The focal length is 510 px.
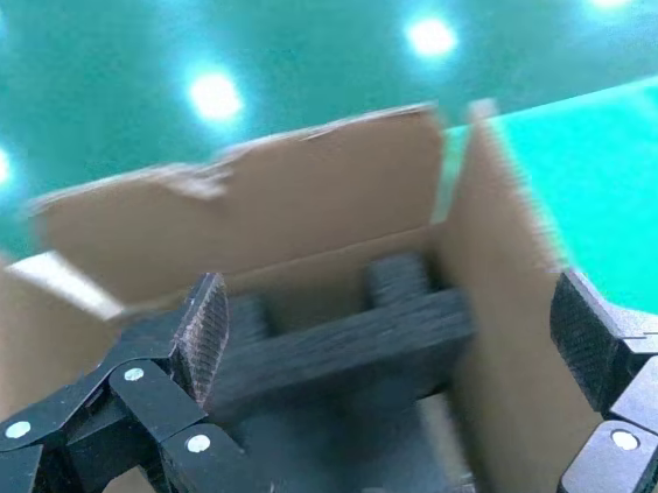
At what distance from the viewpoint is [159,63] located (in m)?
0.538

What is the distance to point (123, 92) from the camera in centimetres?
52.4

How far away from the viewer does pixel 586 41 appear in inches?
19.45

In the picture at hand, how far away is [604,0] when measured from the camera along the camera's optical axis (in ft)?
1.686

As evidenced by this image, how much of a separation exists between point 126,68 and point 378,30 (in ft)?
0.862

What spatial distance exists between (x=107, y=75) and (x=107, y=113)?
52 millimetres

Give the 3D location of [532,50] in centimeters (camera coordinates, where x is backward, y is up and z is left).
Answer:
(-49.5, 19.4, -20.2)

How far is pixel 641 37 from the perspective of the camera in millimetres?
492

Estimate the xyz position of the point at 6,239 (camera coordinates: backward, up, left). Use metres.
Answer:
(-0.455, 0.006, 0.281)

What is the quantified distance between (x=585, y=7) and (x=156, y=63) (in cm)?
44.5

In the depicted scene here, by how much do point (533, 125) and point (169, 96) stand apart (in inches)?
13.84

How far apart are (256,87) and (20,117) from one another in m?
0.235

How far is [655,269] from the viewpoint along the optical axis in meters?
0.395

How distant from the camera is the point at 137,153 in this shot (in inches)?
19.21

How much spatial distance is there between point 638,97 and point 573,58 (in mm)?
72

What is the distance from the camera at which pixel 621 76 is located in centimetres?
47.4

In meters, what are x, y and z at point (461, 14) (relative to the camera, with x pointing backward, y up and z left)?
(-0.522, 0.240, -0.137)

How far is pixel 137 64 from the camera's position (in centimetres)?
53.9
